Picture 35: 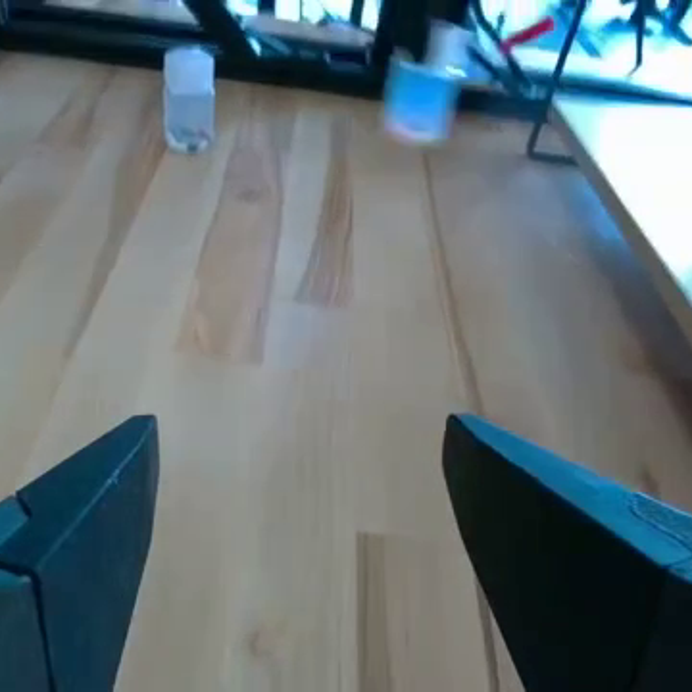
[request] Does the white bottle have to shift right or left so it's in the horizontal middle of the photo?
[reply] Right.
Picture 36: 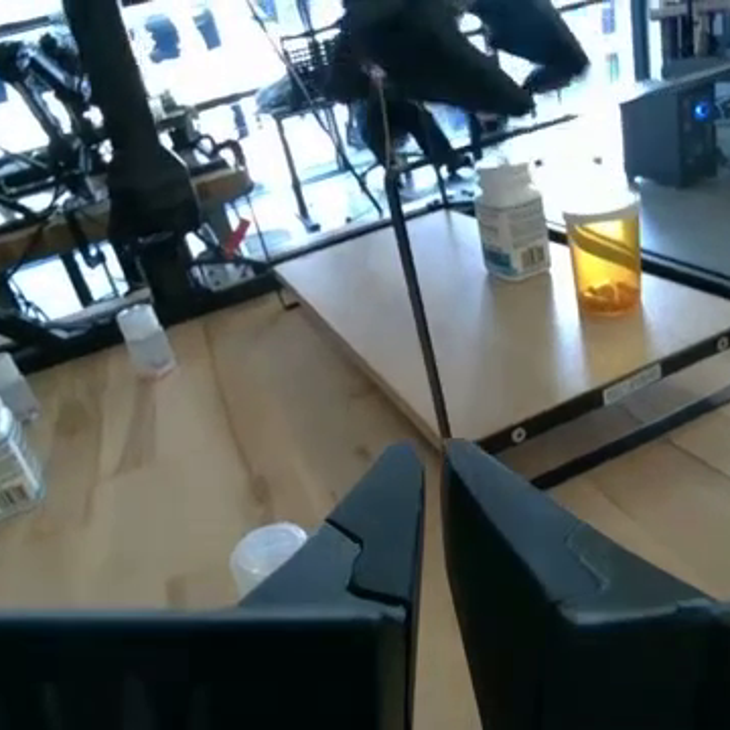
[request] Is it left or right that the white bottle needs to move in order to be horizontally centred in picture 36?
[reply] Left.
